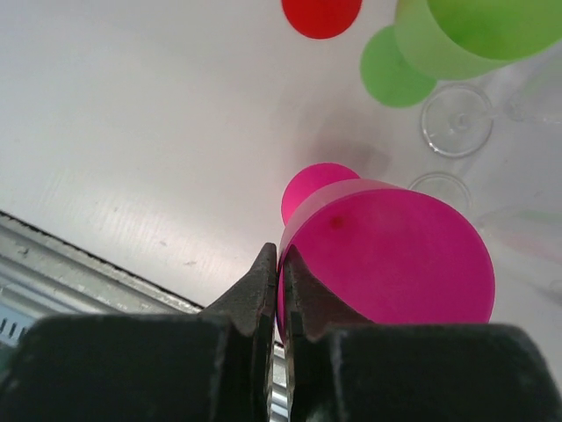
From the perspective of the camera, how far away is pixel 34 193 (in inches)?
13.47

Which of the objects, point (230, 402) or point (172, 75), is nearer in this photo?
point (230, 402)

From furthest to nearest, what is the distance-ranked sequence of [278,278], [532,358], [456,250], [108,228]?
[108,228] > [456,250] > [278,278] > [532,358]

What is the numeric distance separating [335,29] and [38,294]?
0.400 meters

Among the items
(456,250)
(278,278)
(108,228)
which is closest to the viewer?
(278,278)

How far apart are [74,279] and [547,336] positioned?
49.4 centimetres

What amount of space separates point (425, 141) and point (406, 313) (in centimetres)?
21.9

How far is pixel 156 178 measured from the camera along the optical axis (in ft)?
1.107

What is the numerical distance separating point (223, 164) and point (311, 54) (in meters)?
0.133

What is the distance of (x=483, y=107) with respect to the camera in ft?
1.057

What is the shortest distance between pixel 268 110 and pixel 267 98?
11 mm

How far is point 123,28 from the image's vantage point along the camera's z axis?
0.320 m

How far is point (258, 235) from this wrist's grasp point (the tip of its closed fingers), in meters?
0.195

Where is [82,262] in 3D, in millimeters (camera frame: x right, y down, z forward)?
(-208, 53, 350)

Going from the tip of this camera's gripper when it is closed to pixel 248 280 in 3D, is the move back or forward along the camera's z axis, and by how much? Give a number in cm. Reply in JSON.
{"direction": "back", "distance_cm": 4.9}

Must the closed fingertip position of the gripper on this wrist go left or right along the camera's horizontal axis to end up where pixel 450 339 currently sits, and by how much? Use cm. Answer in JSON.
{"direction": "right", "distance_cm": 1.8}

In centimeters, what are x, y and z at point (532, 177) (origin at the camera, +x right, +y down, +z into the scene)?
(24.2, -3.3, 33.1)

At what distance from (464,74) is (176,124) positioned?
0.815 feet

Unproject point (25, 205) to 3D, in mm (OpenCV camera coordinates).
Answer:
(-262, -6, 344)

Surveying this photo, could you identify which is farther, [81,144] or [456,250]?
[81,144]

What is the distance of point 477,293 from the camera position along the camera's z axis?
5.26 inches

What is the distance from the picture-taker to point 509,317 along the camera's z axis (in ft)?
1.146

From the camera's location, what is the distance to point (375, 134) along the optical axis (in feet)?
1.077

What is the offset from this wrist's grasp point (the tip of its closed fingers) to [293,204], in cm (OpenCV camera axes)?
(1.0, -2.2, 12.8)

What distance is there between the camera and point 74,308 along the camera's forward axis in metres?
0.357

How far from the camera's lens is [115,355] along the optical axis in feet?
0.104

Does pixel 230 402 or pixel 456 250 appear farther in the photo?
pixel 456 250
